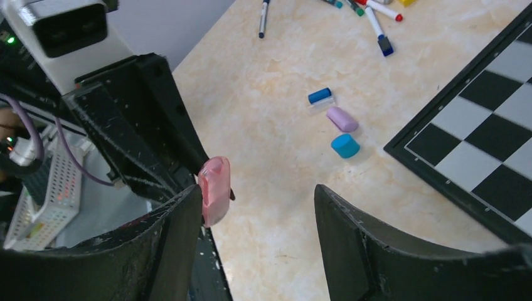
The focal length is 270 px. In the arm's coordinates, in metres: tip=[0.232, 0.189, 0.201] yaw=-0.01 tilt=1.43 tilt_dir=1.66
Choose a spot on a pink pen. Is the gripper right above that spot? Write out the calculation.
Pink pen: at (215, 172)
Spot straight below the gripper: (364, 248)
Gap right in the picture ≈ -0.023 m
Gap up in the picture ≈ 0.012 m
Picture right, in the arm's axes = (cos(yaw), sin(yaw)) = (cos(-0.01), sin(-0.01)) = (1.000, -0.010)
Picture up, in the arm's axes = (-sin(yaw), cos(yaw)) = (0.010, 1.000)
Move = gap right * picture right + gap up * picture up = -0.023 * (1.000, -0.010) + 0.012 * (0.010, 1.000) = (-0.023, 0.012) m
Target = tip + move = (0.232, 0.189) + (-0.023, 0.012) = (0.209, 0.201) m
Distance to move = sqrt((-0.023)^2 + 0.012^2) = 0.026 m
Lined up (within 0.02 m)? 0.026 >= 0.02, so no
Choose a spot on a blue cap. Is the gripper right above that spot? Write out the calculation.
Blue cap: at (344, 144)
Spot straight below the gripper: (364, 248)
Gap right in the picture ≈ 0.007 m (measured parallel to the ground, though from here the point appears left of the landing spot)
Gap up in the picture ≈ 0.110 m
Picture right, in the arm's axes = (cos(yaw), sin(yaw)) = (cos(-0.01), sin(-0.01)) = (1.000, -0.010)
Picture up, in the arm's axes = (-sin(yaw), cos(yaw)) = (0.010, 1.000)
Move = gap right * picture right + gap up * picture up = 0.007 * (1.000, -0.010) + 0.110 * (0.010, 1.000) = (0.008, 0.110) m
Target = tip + move = (0.232, 0.189) + (0.008, 0.110) = (0.240, 0.299) m
Distance to move = sqrt(0.008^2 + 0.110^2) = 0.110 m
Lined up (within 0.02 m)? 0.110 >= 0.02, so no
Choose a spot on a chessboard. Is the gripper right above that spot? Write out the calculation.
Chessboard: at (462, 144)
Spot straight below the gripper: (364, 248)
Gap right in the picture ≈ 0.114 m
Gap up in the picture ≈ 0.077 m
Picture right, in the arm's axes = (cos(yaw), sin(yaw)) = (cos(-0.01), sin(-0.01)) = (1.000, -0.010)
Picture up, in the arm's axes = (-sin(yaw), cos(yaw)) = (0.010, 1.000)
Move = gap right * picture right + gap up * picture up = 0.114 * (1.000, -0.010) + 0.077 * (0.010, 1.000) = (0.115, 0.076) m
Target = tip + move = (0.232, 0.189) + (0.115, 0.076) = (0.347, 0.265) m
Distance to move = sqrt(0.115^2 + 0.076^2) = 0.138 m
Lined up (within 0.02 m)? 0.138 >= 0.02, so no
